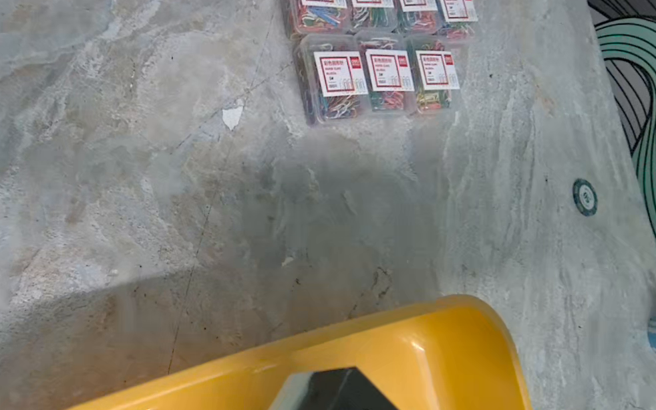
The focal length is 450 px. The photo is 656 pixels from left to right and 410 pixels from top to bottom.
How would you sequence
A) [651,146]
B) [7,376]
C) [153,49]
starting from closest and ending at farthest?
[7,376], [153,49], [651,146]

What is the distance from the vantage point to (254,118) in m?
0.35

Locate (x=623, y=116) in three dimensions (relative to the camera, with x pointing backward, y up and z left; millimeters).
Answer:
(-730, 113, -381)

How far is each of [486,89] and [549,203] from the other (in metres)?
0.13

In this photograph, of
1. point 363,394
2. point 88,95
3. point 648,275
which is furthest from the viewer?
point 648,275

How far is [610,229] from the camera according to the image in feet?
2.00

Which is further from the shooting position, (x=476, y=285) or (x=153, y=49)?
(x=476, y=285)

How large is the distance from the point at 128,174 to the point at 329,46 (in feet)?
0.64

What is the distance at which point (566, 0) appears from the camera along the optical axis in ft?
2.15

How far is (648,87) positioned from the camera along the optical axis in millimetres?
707

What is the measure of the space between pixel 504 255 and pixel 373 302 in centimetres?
16.9

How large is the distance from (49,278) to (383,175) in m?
0.28

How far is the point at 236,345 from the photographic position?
0.31m

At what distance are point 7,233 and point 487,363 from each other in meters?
0.34

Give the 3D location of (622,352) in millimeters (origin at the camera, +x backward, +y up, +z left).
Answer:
(-577, -149, -302)

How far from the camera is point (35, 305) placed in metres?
0.23

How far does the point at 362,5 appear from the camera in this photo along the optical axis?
40.5cm

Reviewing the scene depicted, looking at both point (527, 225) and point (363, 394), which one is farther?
point (527, 225)

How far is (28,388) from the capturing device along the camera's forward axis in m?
0.22

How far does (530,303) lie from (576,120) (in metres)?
0.23

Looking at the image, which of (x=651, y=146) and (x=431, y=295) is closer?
(x=431, y=295)

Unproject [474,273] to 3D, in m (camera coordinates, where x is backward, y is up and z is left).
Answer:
(-0.461, -0.060, -0.126)

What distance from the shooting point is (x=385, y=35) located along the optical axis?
1.376ft
